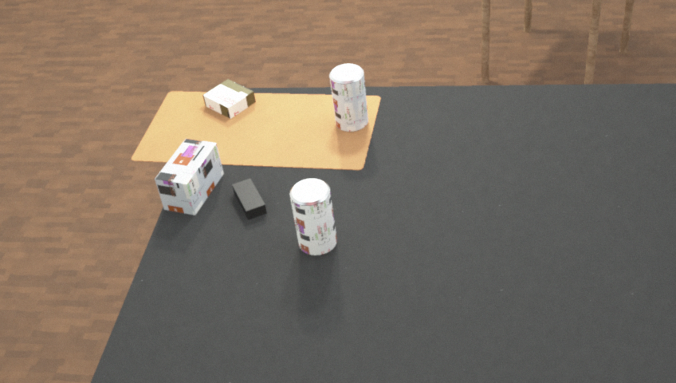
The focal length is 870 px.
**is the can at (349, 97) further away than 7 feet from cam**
Nope

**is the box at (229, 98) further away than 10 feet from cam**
Nope

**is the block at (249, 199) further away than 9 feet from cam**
Nope

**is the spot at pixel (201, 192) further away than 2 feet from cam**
Yep

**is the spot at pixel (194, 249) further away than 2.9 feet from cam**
Yep

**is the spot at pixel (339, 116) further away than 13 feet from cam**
Nope

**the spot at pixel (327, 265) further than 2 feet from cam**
Yep

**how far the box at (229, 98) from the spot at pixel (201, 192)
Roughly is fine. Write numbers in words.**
One foot

